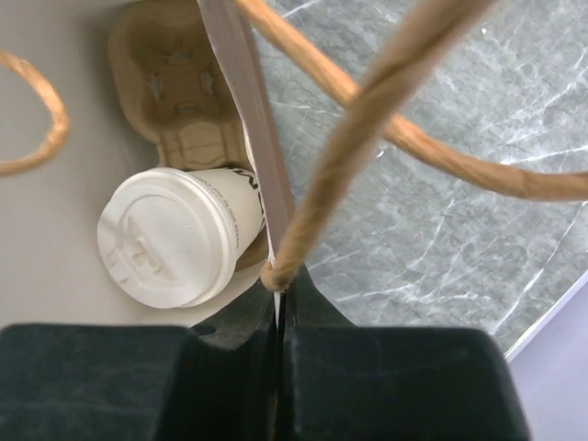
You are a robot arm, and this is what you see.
Camera distance of pixel (150, 248)? 223 mm
Camera distance of pixel (331, 232)? 367 mm
Camera distance of pixel (283, 156)? 351 mm
Camera distance of pixel (226, 220)? 213 mm
Camera distance of pixel (428, 324)? 390 mm
Camera distance of pixel (403, 236)? 372 mm
What's the range from the camera to pixel (515, 330)? 400 mm
